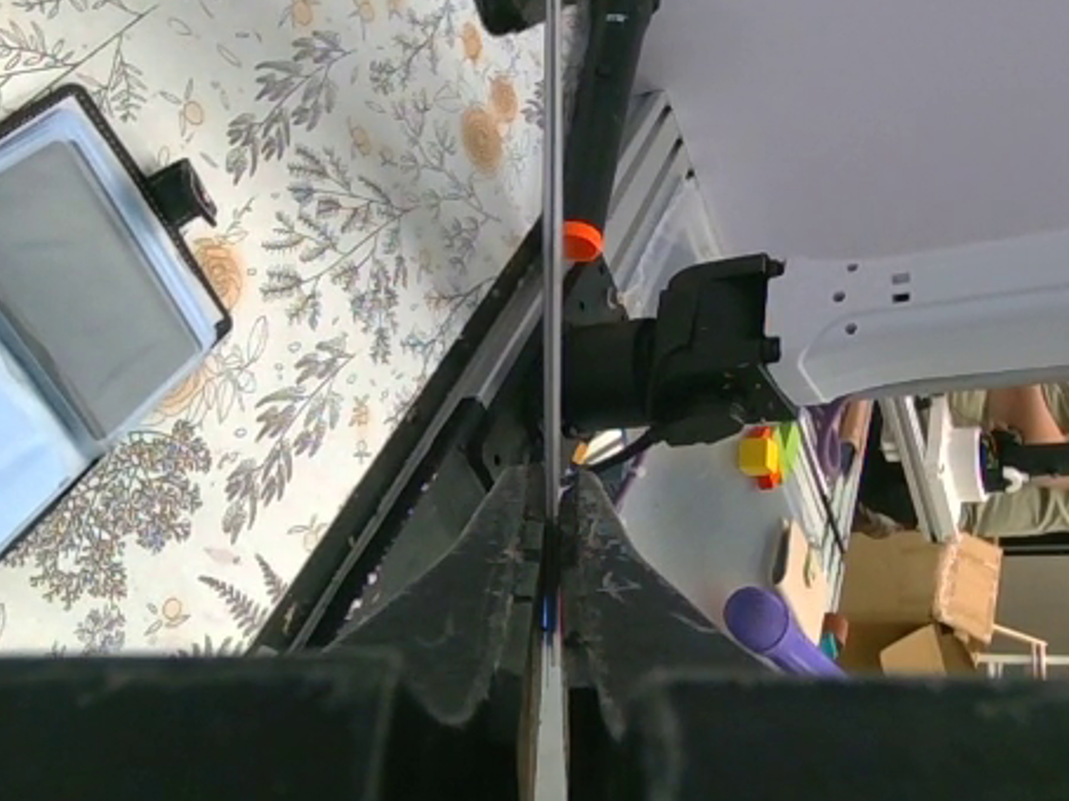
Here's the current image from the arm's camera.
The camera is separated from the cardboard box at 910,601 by 125.8 inches.
